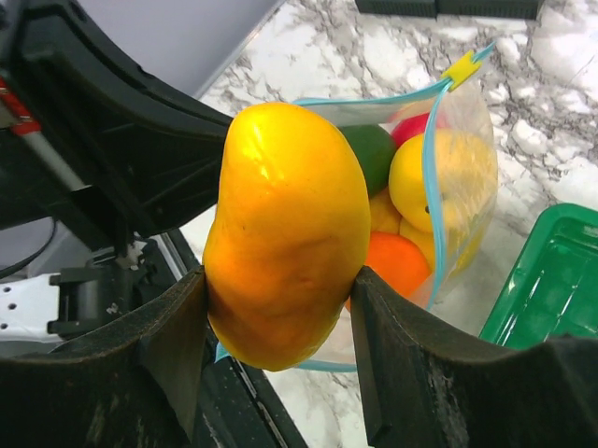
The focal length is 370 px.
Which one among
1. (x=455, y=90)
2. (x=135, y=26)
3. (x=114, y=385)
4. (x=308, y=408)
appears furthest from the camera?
(x=135, y=26)

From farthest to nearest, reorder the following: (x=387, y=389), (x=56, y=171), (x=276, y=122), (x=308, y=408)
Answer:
(x=308, y=408) → (x=56, y=171) → (x=276, y=122) → (x=387, y=389)

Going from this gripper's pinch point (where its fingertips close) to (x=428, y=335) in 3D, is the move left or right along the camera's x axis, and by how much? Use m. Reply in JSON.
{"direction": "right", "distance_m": 0.032}

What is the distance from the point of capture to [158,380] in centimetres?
8.1

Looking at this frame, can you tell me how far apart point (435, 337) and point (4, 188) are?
6.20 inches

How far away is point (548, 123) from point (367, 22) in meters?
0.247

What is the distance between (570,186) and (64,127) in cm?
37.5

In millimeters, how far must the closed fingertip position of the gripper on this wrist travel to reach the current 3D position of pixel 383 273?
136

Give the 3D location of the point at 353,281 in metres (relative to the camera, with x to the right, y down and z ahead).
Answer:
(0.019, 0.020, 0.133)

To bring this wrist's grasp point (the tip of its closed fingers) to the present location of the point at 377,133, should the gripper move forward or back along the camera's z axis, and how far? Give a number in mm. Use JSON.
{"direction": "forward", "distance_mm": 134}

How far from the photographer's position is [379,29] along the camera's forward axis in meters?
0.445

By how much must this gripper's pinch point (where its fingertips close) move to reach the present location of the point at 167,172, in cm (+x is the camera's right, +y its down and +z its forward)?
(-5.7, -4.5, 2.2)

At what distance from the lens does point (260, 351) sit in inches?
5.42

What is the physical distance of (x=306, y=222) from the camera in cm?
10.7

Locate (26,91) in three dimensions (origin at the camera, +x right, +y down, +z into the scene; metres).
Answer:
(-0.085, -0.041, 0.111)

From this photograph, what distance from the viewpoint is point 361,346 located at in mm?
122

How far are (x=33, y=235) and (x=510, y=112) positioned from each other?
74.3 cm

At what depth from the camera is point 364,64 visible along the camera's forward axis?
1.454 ft

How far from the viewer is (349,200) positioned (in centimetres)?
11.2

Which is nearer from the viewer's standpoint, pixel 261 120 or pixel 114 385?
pixel 114 385

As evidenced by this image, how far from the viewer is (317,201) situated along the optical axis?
10.6cm

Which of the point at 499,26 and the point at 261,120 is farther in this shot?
the point at 499,26

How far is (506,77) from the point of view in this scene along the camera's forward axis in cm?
36.6

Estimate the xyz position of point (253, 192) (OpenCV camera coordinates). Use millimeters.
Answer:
(-14, -10, 106)

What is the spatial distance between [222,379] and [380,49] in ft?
1.441

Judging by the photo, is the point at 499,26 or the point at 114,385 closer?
the point at 114,385

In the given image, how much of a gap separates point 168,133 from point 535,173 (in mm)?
328
